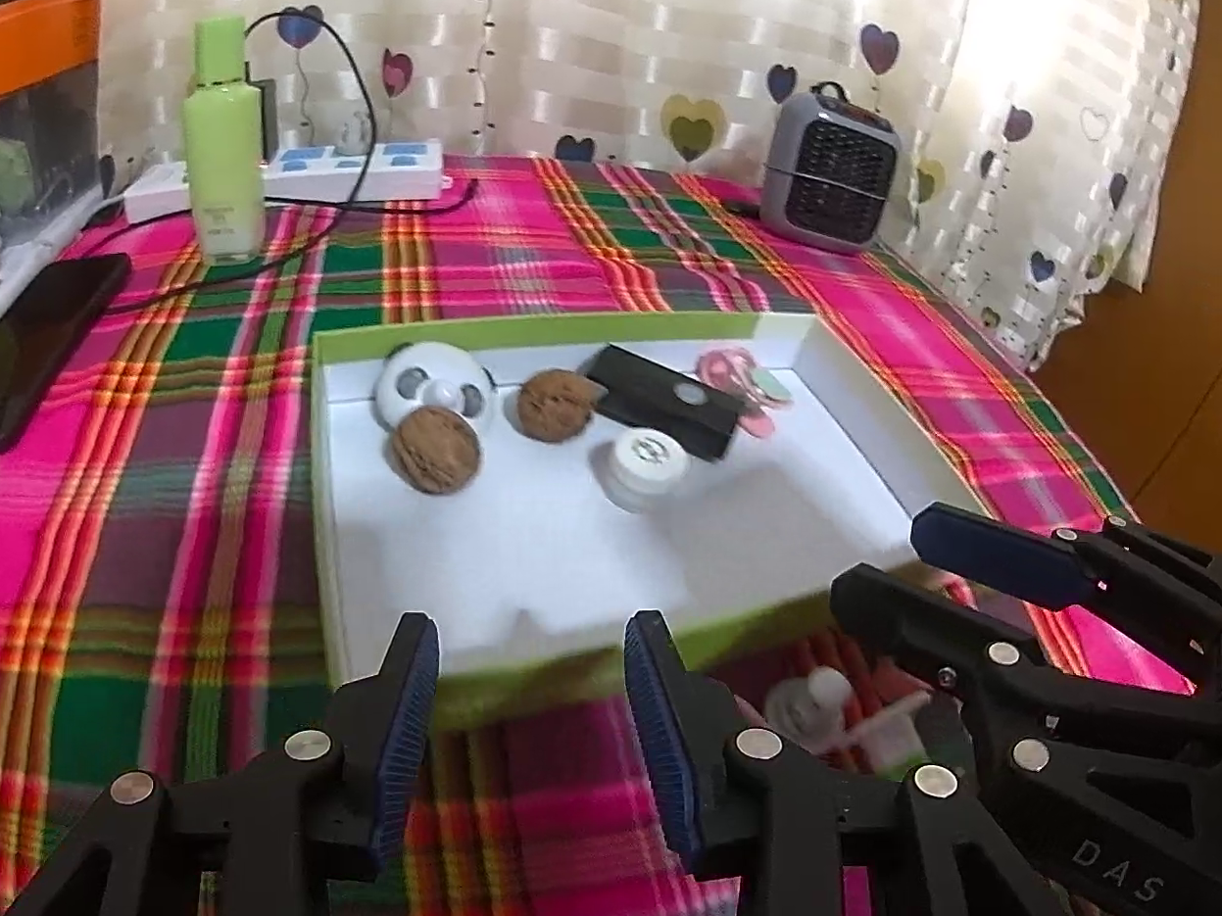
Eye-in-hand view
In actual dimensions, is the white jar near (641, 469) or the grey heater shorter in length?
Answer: The white jar
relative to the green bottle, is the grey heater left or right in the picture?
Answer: Right
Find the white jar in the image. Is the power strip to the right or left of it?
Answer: Left
